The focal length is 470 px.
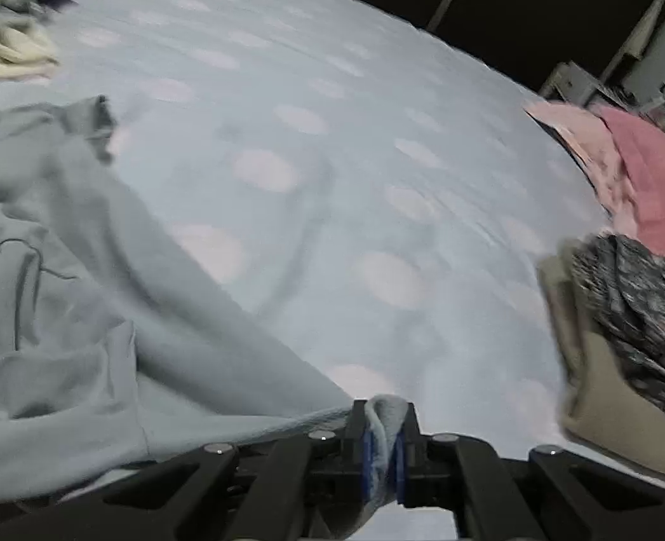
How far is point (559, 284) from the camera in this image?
0.51m

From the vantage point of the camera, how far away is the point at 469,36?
2175mm

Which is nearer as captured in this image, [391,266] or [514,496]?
[514,496]

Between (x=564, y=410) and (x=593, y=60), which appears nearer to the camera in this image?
(x=564, y=410)

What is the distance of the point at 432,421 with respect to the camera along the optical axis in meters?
0.33

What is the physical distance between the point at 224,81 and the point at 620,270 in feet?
1.78

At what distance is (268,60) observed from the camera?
0.69 meters

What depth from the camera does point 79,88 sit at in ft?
1.49

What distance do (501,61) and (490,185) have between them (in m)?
1.92

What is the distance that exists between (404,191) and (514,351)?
0.771ft

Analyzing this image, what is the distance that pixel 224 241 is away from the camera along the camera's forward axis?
0.38 m

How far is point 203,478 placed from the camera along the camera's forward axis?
7.4 cm

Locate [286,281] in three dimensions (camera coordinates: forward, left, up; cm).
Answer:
(37.7, 3.6, -0.9)

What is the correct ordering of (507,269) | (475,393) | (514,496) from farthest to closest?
1. (507,269)
2. (475,393)
3. (514,496)

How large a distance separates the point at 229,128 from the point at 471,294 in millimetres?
317

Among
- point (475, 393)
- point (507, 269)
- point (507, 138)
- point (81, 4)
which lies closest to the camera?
point (475, 393)

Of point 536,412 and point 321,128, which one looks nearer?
point 536,412

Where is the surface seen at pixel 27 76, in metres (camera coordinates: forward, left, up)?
(0.432, 0.357, 0.225)

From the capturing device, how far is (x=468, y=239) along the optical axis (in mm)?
538

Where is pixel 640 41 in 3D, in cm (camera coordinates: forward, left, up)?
(191.1, -158.5, 126.0)

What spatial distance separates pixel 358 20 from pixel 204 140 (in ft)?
2.81

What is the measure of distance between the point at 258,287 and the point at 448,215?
0.29 m

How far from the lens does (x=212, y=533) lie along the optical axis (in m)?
0.07
